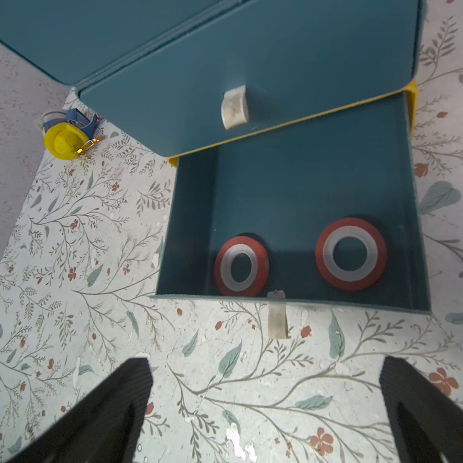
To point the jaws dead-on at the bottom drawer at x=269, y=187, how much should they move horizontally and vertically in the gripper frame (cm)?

Right by 0.2 centimeters and up by 0.4 centimeters.

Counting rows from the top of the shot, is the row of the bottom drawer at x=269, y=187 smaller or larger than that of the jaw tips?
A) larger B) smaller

B)

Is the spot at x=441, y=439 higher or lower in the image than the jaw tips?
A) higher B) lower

B)

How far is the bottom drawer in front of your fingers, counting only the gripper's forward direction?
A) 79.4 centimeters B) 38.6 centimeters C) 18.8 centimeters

C)

